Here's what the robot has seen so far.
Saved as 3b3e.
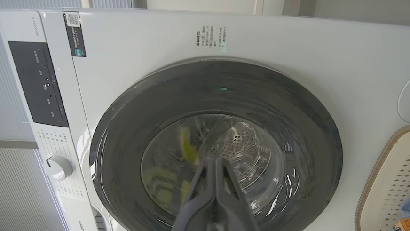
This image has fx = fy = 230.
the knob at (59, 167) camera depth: 444 mm.
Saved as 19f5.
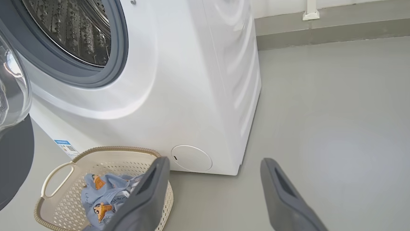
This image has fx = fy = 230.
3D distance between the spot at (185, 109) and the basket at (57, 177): 369 mm.
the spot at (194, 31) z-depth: 348 mm.
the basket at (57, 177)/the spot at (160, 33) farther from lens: The basket at (57, 177).
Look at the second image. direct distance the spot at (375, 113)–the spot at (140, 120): 609 mm.
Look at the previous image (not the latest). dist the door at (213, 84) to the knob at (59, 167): 342 mm.
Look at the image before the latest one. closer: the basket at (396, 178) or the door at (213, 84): The door.
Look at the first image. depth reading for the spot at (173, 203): 518 mm.
